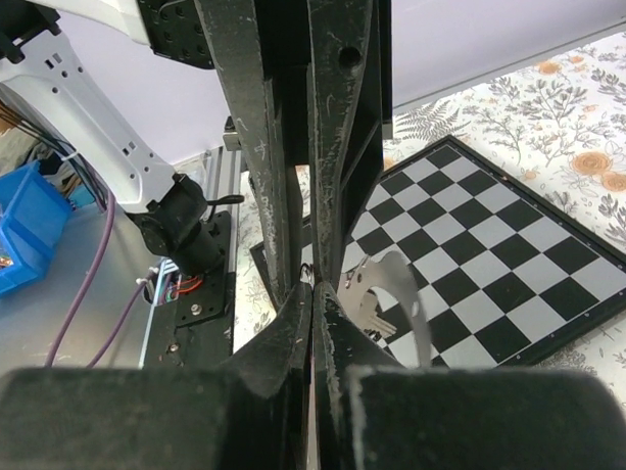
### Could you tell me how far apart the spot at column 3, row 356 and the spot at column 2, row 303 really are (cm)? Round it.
approx. 13 cm

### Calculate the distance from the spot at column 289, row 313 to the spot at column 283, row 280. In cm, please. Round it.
approx. 4 cm

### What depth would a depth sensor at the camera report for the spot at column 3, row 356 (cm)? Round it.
approx. 66 cm

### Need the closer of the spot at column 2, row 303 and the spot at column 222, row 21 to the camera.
the spot at column 222, row 21

